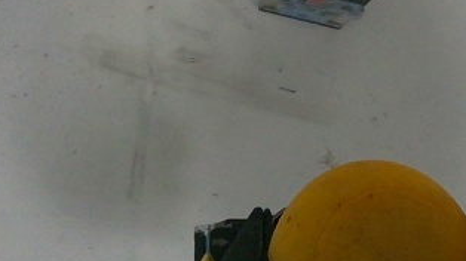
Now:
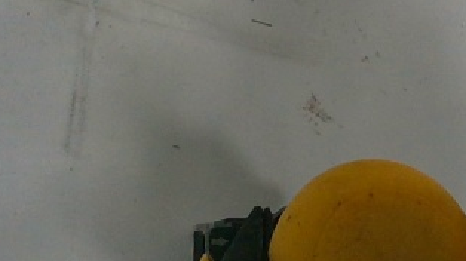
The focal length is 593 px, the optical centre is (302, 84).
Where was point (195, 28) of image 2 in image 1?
[232, 96]
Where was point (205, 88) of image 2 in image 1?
[240, 145]
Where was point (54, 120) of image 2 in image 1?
[120, 173]
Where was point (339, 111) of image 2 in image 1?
hidden
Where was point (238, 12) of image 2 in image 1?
[268, 81]
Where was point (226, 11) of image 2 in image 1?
[258, 80]
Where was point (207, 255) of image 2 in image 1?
on the gripper
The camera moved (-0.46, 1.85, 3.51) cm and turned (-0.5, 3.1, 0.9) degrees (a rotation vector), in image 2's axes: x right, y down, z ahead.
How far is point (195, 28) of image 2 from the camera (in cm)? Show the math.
Same point in image 1: (232, 96)
Lens distortion: small
With the camera's turn undone = (232, 96) rotated by (0.5, -3.1, -0.9) degrees = (199, 92)
Parallax in y = 92 - 28 = 64 px
Pixels from centre = 92 - 84 = 8 px
Depth = (focal length * move down - pixels from centre * move ahead) / parallax = (593 * 1.85 - 8 * 3.51) / 64 = (1097.05 - 28.08) / 64 = 1068.97 / 64 = 16.7 cm
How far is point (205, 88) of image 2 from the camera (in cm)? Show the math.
Same point in image 1: (240, 145)
Lens distortion: small
With the camera's turn undone = (240, 145) rotated by (0.5, -3.1, -0.9) degrees = (208, 141)
Parallax in y = 141 - 88 = 53 px
Pixels from centre = 141 - 84 = 57 px
Depth = (focal length * move down - pixels from centre * move ahead) / parallax = (593 * 1.85 - 57 * 3.51) / 53 = (1097.05 - 200.07) / 53 = 896.98 / 53 = 16.9 cm
